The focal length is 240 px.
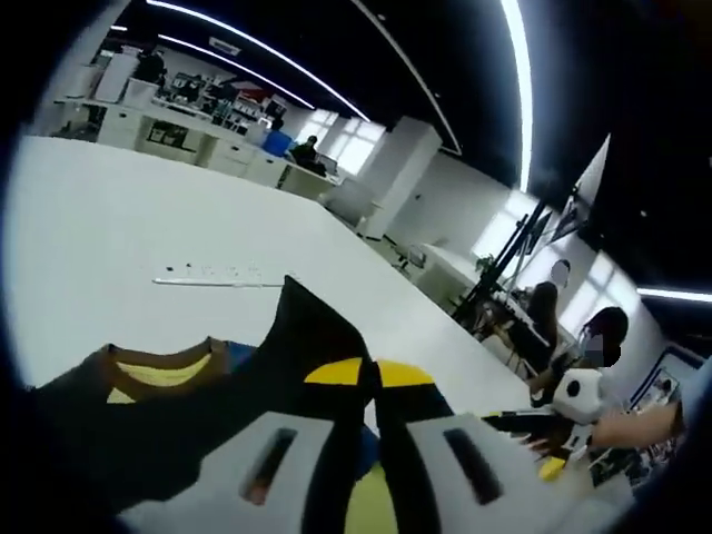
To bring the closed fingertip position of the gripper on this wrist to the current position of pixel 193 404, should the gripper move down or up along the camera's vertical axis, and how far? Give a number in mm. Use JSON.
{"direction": "down", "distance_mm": 65}

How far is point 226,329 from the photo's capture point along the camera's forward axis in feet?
0.741

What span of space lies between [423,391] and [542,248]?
4773mm

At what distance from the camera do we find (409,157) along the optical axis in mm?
3877

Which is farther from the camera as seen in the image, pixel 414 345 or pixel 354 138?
pixel 354 138

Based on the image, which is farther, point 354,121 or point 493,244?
point 354,121

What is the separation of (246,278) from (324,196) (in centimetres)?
247.4

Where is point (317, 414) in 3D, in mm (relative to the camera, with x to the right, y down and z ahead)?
(-17, 53, 67)

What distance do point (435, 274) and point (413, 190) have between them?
129.11 inches

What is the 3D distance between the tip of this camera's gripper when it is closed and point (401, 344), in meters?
0.312

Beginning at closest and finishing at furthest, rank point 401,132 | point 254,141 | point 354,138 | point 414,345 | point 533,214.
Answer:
point 414,345 → point 533,214 → point 254,141 → point 401,132 → point 354,138

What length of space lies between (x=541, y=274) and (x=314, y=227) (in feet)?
14.585

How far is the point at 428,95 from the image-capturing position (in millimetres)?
2735

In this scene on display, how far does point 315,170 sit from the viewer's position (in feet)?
8.554

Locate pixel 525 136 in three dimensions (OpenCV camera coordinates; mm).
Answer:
(1899, -1487, 2035)

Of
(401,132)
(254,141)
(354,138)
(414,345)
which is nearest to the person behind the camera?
(414,345)

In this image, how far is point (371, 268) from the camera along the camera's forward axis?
690 millimetres

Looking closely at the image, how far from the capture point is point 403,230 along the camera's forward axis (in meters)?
5.089

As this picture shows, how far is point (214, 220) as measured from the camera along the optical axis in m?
0.405

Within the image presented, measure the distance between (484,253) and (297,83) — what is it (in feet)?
19.818

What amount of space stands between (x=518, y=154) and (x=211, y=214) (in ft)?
13.839

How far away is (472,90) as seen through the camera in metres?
2.273

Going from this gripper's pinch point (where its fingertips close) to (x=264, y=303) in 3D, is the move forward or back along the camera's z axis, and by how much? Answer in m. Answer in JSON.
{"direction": "forward", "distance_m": 0.182}

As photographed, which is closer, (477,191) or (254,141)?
(254,141)

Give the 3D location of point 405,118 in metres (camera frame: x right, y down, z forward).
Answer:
(0.762, -2.810, 3.994)

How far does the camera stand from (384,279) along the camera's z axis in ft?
2.197

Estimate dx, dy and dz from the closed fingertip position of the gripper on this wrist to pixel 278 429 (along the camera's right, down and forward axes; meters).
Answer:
(-0.025, 0.002, -0.069)
